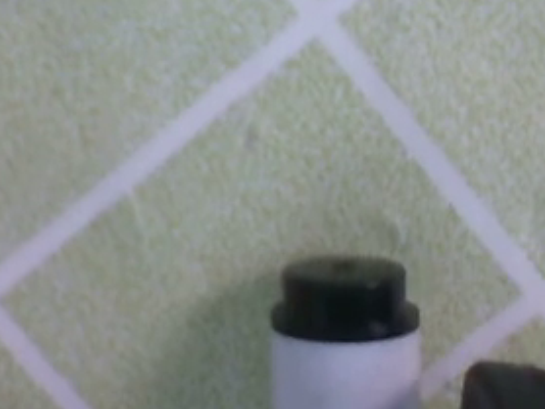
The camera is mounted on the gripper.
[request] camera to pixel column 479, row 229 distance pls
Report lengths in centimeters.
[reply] 13.1 centimeters.
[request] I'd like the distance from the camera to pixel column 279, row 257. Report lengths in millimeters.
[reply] 130 millimeters.
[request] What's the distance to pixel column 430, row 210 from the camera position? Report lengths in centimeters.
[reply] 13.0 centimeters.
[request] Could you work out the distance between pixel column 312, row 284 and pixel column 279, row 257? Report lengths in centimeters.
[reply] 1.3 centimeters.
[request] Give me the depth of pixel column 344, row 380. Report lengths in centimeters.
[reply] 11.7 centimeters.
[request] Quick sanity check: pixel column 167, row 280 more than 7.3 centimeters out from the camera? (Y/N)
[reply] Y.
